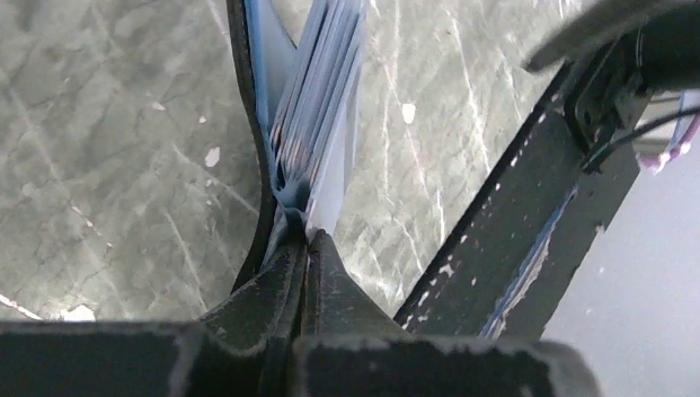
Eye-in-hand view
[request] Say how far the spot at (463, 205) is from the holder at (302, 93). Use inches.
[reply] 7.3 in
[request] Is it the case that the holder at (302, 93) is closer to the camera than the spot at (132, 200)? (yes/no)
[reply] Yes
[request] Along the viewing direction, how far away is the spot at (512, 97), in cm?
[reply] 29.9 cm
